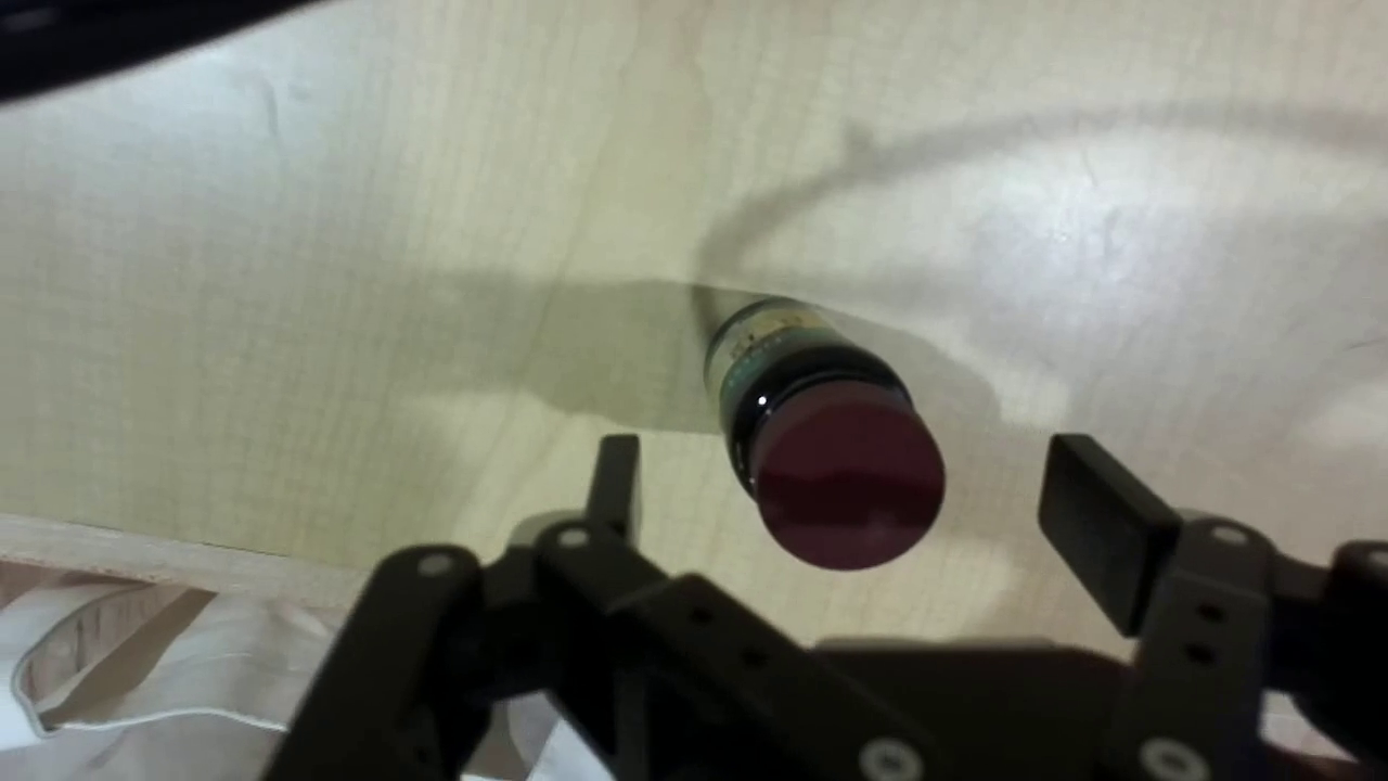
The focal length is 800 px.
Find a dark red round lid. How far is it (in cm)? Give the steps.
Position in the image: (846, 453)
Opposite edges: (817, 385), (877, 564)
Size in the image = √((877 - 817)² + (564 - 385)²) = 189 px
True size ≈ 4.2 cm
Distance = focal length · true size / size in the image = 800 · 4.2 / 189 = 17.8 cm
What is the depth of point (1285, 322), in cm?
26.6
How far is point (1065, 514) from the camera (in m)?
0.155
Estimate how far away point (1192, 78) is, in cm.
24.1
